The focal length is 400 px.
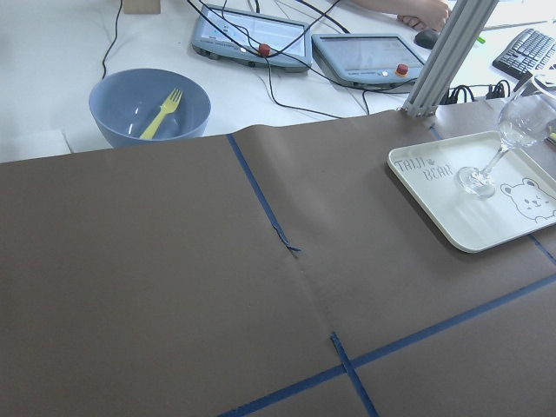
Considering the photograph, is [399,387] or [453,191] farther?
[453,191]

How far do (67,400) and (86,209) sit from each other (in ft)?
0.76

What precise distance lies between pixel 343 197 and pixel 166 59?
581mm

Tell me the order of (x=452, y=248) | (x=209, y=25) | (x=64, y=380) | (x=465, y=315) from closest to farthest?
(x=64, y=380), (x=465, y=315), (x=452, y=248), (x=209, y=25)

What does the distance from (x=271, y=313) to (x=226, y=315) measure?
5.3 cm

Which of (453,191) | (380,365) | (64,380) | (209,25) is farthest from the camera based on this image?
(209,25)

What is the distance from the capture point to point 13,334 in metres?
0.41

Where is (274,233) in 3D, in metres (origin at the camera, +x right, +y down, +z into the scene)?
(-0.006, 0.030, 0.551)

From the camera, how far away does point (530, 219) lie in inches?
26.38

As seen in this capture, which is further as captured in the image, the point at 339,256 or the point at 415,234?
the point at 415,234

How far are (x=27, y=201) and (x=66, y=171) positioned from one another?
6.4 centimetres

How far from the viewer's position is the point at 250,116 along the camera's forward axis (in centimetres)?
86.6

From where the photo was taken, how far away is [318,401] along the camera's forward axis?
0.42 meters

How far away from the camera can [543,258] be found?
0.62 metres

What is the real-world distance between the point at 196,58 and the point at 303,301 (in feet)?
2.31

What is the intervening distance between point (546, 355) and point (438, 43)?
0.51 metres

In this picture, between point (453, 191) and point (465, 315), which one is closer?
point (465, 315)

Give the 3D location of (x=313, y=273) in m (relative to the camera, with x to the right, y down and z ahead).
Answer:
(0.045, 0.081, 0.522)

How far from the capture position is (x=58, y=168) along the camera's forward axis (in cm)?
54.6

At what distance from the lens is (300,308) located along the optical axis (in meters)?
0.49

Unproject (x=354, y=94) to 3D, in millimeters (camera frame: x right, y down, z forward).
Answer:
(187, -289, 1001)

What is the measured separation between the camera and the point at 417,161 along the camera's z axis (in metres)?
0.71

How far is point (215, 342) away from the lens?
441 millimetres
